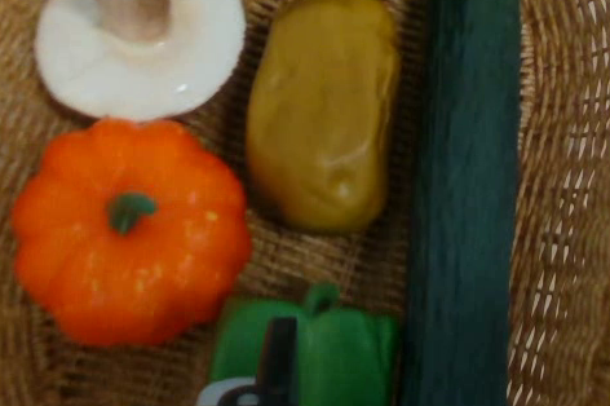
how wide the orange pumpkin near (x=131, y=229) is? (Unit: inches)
3.1

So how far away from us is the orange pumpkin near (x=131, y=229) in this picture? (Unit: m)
0.263

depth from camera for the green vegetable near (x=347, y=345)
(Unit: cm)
24.5

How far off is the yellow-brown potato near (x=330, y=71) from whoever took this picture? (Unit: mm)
281

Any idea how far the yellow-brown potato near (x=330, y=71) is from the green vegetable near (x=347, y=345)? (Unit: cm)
10.1

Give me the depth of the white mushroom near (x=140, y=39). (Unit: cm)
29.2

